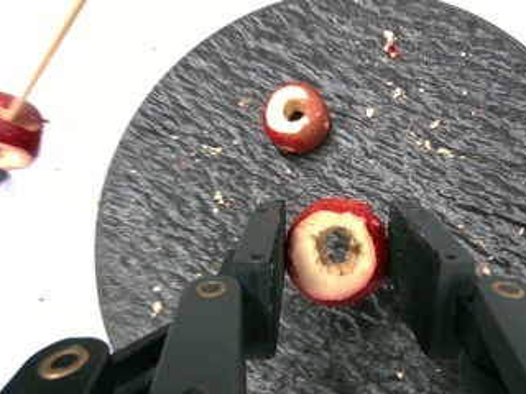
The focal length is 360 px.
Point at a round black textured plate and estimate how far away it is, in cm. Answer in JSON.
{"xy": [477, 146], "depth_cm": 14.4}
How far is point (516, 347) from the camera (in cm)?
5.2
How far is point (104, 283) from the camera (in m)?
0.16
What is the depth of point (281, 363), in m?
0.15
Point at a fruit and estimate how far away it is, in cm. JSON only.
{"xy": [337, 281], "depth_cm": 9.7}
